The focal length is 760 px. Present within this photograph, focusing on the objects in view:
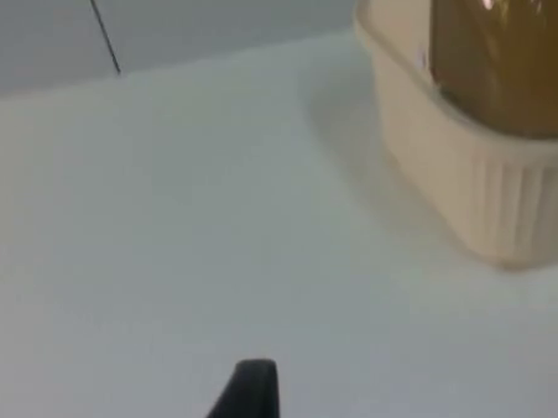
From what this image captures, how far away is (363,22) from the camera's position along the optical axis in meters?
0.582

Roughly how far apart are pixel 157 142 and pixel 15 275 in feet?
0.606

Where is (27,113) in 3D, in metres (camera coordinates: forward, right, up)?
(0.791, -0.258, 0.099)

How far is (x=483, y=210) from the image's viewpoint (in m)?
0.512

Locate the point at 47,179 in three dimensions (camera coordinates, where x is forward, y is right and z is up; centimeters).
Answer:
(69.9, -21.1, 2.7)

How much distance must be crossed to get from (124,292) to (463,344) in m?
0.252

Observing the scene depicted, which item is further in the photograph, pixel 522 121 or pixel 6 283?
pixel 6 283

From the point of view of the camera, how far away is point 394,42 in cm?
55.0

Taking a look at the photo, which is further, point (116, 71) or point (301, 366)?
point (116, 71)

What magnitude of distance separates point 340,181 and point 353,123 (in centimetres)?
8.3

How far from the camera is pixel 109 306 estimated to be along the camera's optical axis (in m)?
0.569

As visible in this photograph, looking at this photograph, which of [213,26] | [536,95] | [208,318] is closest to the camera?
[536,95]

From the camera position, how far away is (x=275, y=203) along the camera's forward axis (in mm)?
631

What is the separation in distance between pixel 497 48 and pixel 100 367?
33.6cm

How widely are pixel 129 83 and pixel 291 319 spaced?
38.3 centimetres

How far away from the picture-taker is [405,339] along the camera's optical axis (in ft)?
1.670

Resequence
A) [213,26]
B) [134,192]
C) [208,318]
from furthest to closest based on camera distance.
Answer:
[213,26] > [134,192] > [208,318]

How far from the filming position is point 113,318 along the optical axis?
0.559m

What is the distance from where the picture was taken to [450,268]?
1.807 ft

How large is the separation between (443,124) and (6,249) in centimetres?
37.2

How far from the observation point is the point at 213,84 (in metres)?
0.782

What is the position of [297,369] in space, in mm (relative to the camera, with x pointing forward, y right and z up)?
(503, 12, -106)
